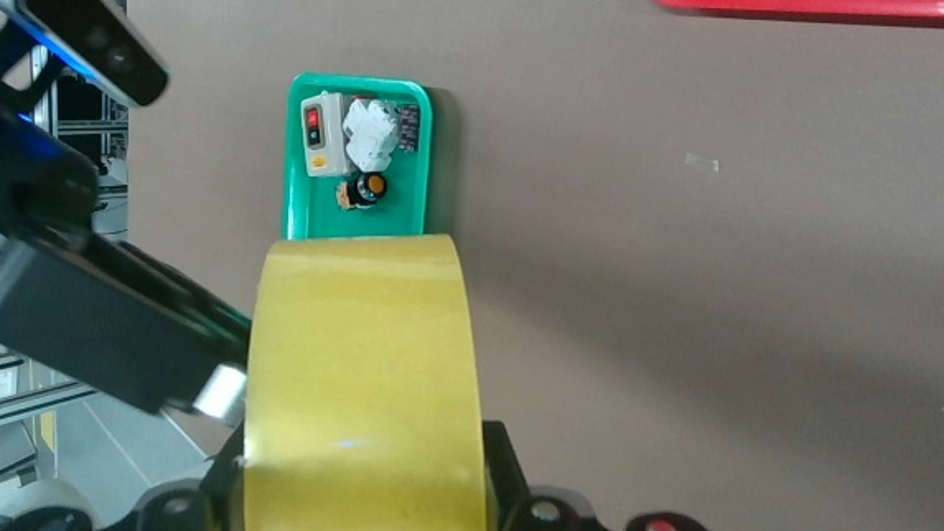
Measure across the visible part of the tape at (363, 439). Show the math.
Real span ≈ 4.8 cm
Opposite edges: (246, 425), (480, 425)
Span in pixels = 480 − 246 = 234 px
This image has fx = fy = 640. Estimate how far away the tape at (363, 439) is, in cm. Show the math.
Depth = focal length × real span ÷ span in pixels = 640 × 4.8 ÷ 234 = 13.1 cm
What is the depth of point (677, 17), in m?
0.526
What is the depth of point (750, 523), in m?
0.525
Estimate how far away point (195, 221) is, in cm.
115.5
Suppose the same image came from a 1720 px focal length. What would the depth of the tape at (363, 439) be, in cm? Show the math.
Depth = focal length × real span ÷ span in pixels = 1720 × 4.8 ÷ 234 = 35.3 cm
